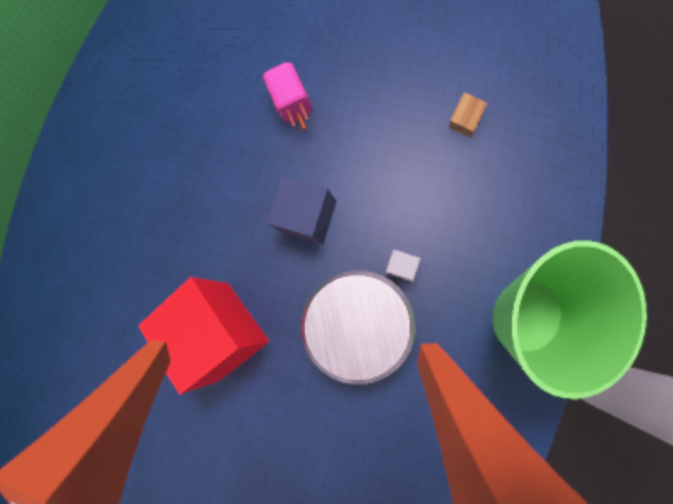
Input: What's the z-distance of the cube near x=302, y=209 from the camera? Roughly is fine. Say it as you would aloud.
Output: twenty-nine centimetres
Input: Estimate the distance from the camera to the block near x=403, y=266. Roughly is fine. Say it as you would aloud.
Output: twenty-nine centimetres
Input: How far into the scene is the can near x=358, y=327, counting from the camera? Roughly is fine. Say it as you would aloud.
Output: twenty-eight centimetres
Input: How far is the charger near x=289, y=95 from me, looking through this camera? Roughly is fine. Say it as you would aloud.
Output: thirty-one centimetres
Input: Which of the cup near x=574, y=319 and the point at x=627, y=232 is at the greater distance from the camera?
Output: the point at x=627, y=232
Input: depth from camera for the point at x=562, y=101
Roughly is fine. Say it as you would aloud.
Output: thirty centimetres
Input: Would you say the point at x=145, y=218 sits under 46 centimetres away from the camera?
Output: yep
